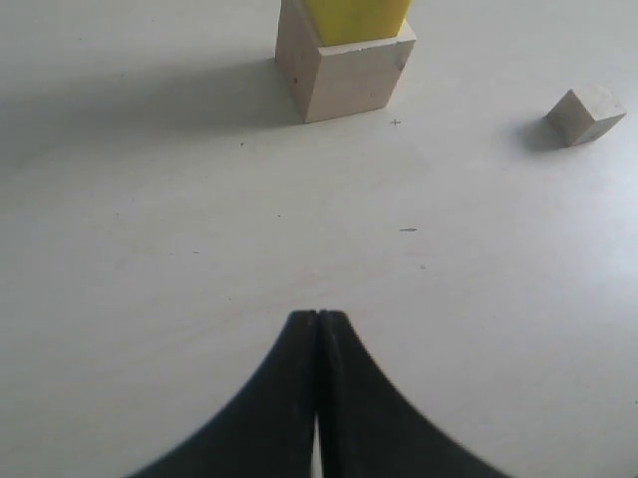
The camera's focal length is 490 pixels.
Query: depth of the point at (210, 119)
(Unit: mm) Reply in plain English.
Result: The z-distance from the camera to the point at (210, 119) is 406 millimetres.
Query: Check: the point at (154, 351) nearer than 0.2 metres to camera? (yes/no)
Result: No
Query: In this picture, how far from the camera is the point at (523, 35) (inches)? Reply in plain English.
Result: In this image, the depth of the point at (523, 35) is roughly 20.5 inches.
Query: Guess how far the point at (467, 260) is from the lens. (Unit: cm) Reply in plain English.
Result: The estimated depth of the point at (467, 260) from the camera is 38.5 centimetres.
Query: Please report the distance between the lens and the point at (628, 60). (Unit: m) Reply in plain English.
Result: In this image, the depth of the point at (628, 60) is roughly 0.530 metres.
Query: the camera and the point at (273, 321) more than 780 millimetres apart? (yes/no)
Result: No
